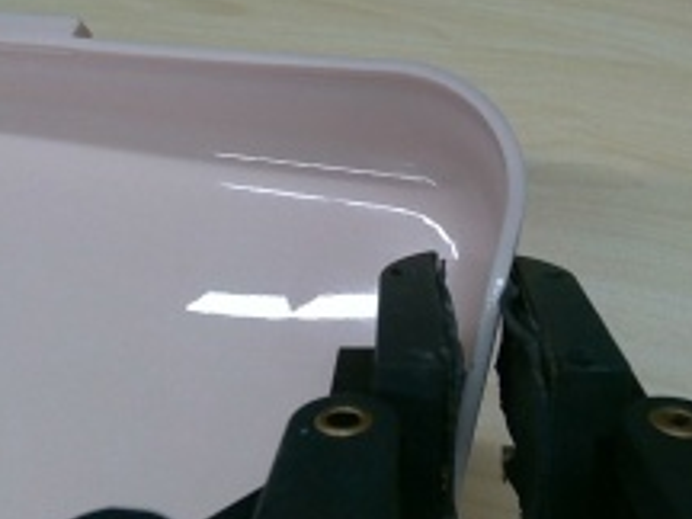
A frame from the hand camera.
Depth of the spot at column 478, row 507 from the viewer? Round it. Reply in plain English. From the lens, the spot at column 478, row 507 is about 8 inches away.
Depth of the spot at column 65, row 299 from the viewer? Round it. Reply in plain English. From the lens, the spot at column 65, row 299 is about 8 inches away.
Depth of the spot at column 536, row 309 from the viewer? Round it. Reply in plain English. From the lens, the spot at column 536, row 309 is about 3 inches away.
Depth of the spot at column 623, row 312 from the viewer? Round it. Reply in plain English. From the lens, the spot at column 623, row 312 is about 8 inches away.
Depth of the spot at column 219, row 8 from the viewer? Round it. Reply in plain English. From the lens, the spot at column 219, row 8 is about 12 inches away.
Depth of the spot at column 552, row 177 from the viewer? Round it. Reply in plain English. From the lens, the spot at column 552, row 177 is about 9 inches away.
